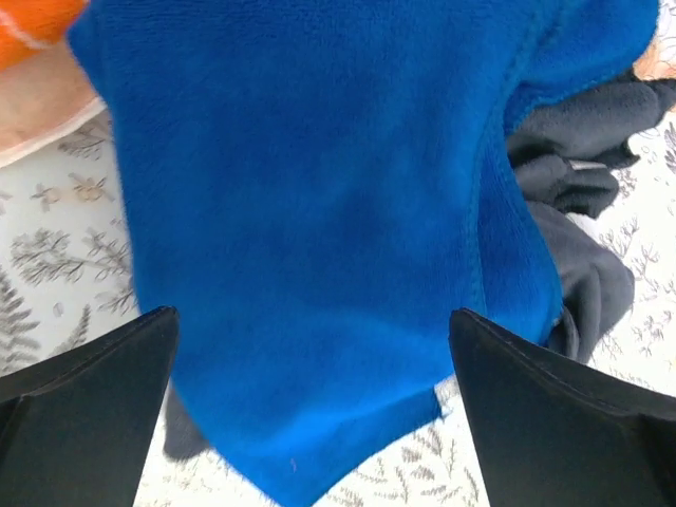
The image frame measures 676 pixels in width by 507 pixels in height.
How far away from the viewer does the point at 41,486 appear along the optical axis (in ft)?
0.244

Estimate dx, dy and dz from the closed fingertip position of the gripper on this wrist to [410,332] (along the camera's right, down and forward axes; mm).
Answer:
(38, 12, 41)

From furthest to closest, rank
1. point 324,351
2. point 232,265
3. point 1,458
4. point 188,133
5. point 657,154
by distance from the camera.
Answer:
point 657,154
point 324,351
point 232,265
point 188,133
point 1,458

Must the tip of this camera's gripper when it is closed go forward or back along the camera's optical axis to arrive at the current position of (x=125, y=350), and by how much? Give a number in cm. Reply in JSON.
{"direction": "back", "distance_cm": 4.2}

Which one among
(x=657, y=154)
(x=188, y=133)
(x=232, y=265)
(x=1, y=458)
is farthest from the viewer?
(x=657, y=154)

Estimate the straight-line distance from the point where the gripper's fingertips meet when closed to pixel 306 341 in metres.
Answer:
0.045

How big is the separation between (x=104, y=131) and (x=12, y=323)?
92 millimetres

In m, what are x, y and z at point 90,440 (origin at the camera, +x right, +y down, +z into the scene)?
(-0.051, 0.039, 0.091)

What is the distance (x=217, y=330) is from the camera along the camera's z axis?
0.181 meters

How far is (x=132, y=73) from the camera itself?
138 millimetres

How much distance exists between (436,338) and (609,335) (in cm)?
17.7

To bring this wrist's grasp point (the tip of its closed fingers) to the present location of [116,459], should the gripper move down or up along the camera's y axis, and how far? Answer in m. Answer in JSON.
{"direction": "down", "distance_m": 0.027}

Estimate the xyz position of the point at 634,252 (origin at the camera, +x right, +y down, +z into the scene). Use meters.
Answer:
(0.191, 0.000, 0.299)

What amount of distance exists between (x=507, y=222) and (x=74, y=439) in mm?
166

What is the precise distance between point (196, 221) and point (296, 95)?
56mm

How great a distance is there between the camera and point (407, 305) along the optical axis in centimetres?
18.4

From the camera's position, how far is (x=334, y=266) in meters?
0.178

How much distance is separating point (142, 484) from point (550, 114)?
0.869 ft

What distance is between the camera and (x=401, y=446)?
0.263 m

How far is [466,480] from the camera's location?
282mm

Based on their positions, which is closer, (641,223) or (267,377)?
(267,377)

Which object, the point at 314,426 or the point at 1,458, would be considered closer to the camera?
the point at 1,458

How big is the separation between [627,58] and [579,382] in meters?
0.198

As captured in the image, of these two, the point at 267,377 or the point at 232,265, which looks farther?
the point at 267,377

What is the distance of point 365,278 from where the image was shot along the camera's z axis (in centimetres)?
18.0

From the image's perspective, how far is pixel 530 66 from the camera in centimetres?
20.0

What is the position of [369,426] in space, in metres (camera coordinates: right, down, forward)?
(0.017, 0.094, 0.247)
